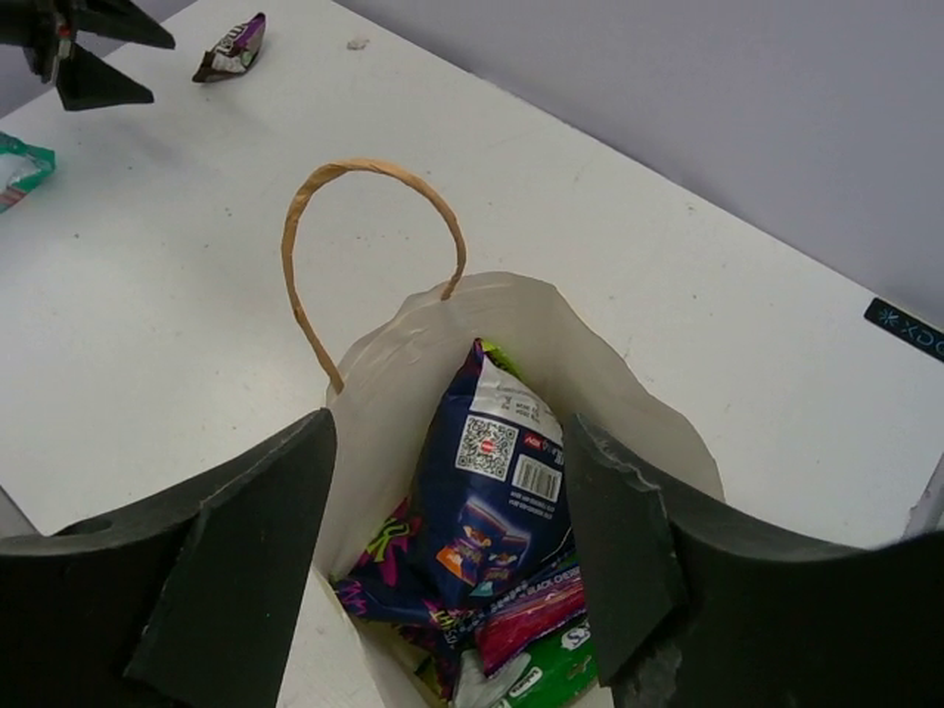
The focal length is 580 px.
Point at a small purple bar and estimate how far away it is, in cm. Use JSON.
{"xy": [229, 49], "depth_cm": 75.3}
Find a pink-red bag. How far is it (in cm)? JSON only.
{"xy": [524, 611], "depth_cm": 35.5}
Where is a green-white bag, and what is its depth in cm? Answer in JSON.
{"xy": [546, 671], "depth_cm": 34.3}
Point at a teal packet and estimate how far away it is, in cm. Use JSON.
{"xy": [22, 164], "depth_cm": 68.0}
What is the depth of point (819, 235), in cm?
59.7
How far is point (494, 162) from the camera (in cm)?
68.9
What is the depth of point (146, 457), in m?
0.531
